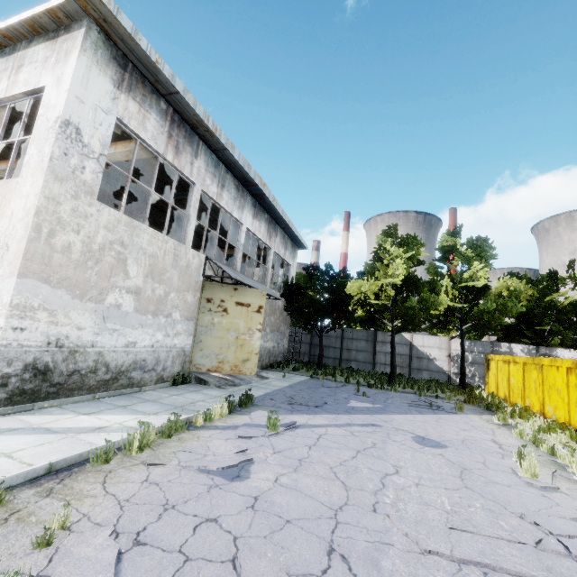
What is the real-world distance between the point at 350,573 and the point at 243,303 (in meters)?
10.6

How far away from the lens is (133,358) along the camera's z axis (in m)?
9.40

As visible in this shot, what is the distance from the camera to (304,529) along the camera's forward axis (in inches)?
138

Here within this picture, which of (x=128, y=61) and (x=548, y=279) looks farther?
(x=548, y=279)

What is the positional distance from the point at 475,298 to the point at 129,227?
20.0 meters

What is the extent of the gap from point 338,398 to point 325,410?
2.49 m

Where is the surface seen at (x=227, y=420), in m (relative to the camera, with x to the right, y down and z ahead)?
(-1.57, 3.40, 7.43)

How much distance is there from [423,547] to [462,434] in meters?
6.66

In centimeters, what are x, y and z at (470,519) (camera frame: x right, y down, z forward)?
(257, 327, 407)

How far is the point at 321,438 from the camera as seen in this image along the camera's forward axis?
687 cm

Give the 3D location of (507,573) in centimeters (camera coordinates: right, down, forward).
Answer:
(240, 313, 317)

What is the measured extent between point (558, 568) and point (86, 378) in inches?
389

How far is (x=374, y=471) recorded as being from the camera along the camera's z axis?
211 inches

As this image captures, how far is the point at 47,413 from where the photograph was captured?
254 inches

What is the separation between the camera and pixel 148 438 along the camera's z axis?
522 cm

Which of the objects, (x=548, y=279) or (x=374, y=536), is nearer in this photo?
(x=374, y=536)

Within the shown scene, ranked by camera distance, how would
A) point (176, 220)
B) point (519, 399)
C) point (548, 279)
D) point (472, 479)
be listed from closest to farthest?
point (472, 479) → point (519, 399) → point (176, 220) → point (548, 279)

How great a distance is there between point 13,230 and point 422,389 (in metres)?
18.3

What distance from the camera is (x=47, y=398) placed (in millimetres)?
7070

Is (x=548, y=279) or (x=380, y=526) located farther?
(x=548, y=279)

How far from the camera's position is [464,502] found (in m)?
4.61

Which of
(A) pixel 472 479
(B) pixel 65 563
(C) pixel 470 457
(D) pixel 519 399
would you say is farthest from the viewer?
(D) pixel 519 399

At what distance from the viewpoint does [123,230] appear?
882 cm
